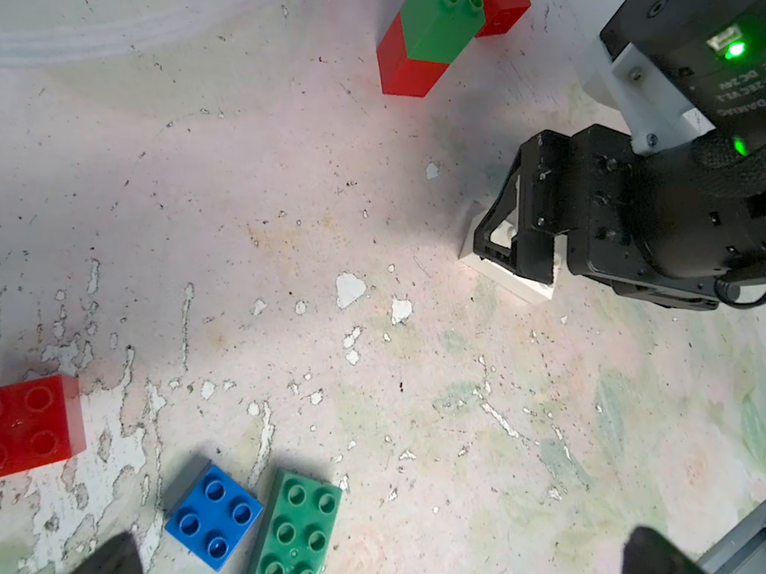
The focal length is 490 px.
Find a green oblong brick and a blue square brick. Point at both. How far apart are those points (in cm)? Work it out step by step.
Green oblong brick: at (291, 552), depth ≈ 23.3 cm
Blue square brick: at (213, 519), depth ≈ 22.4 cm
Offset across the image ≈ 3.9 cm
Depth offset = 23.3 − 22.4 = 0.9 cm
Distance = √(offset across the image² + depth offset²) = √(3.9² + 0.9²) = 4.0 cm
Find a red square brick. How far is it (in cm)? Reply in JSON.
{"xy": [25, 427], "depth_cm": 19.0}
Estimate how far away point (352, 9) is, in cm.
33.7
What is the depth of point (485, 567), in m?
0.29
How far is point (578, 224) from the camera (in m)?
0.22
